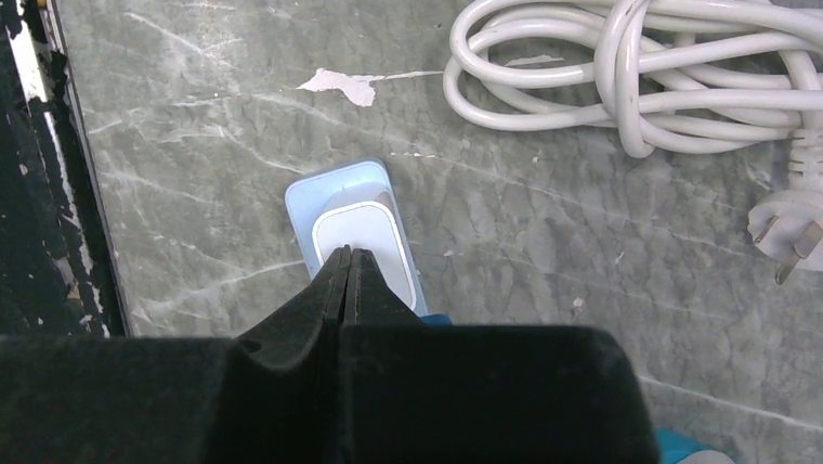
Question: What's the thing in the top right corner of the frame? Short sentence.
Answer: It's a coiled white power cord tied in a bundle.

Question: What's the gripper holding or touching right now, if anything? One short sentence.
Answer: The closed gripper tips are over a small light blue and white object, apparently touching it or just above it.

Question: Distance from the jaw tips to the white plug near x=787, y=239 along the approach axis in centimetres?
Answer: 2.7 centimetres

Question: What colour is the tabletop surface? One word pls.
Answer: Grey

